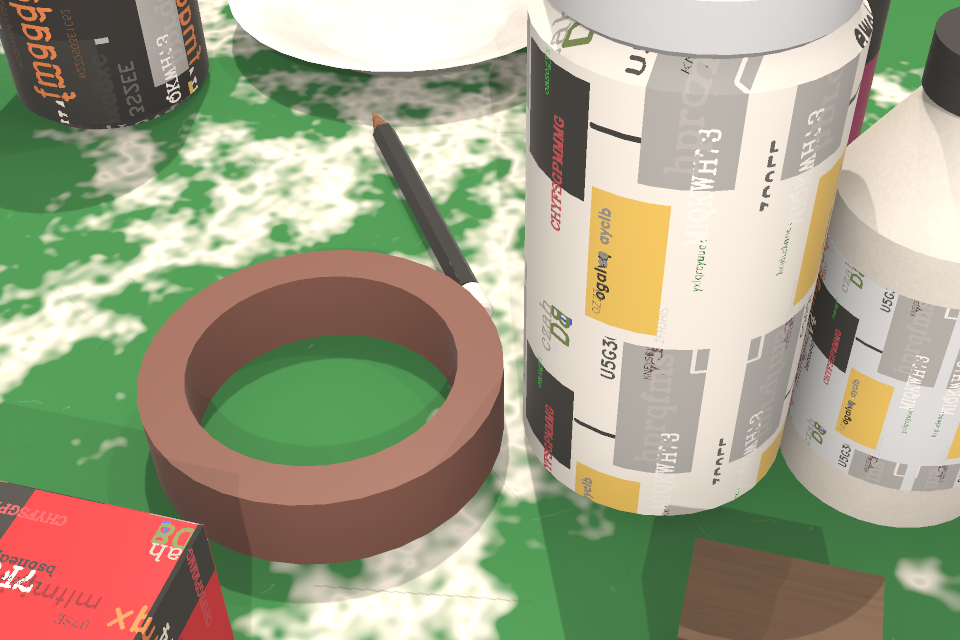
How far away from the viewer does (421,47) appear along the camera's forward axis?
1.663 ft

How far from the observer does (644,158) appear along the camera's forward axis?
24.4 centimetres

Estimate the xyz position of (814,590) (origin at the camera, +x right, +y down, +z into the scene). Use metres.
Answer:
(0.073, 0.059, 0.260)

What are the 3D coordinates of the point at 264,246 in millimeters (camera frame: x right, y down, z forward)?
(-74, -25, 414)

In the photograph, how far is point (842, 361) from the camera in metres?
0.296

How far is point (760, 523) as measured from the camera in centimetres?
32.1

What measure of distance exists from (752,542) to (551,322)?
0.272 ft

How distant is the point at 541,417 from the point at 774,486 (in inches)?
2.71

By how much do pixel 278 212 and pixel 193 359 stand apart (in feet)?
0.329

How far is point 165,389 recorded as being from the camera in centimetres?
32.8

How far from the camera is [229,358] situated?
0.362 metres

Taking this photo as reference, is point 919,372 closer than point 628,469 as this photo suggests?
Yes

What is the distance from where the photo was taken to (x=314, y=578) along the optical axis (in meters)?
0.310

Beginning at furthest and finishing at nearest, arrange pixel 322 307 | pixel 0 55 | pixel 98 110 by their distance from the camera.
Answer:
pixel 0 55 > pixel 98 110 > pixel 322 307

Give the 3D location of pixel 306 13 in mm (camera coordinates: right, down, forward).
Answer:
(-76, -135, 528)

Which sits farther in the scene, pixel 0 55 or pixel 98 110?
pixel 0 55

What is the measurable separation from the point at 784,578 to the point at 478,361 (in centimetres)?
10.8

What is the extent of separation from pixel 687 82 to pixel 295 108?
276 mm

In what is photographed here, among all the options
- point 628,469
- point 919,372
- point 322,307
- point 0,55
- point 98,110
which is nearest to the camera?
point 919,372

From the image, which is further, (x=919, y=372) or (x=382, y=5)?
(x=382, y=5)

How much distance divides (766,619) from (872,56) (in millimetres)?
154

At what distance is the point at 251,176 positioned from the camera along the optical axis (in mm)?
445

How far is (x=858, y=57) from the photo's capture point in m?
0.243
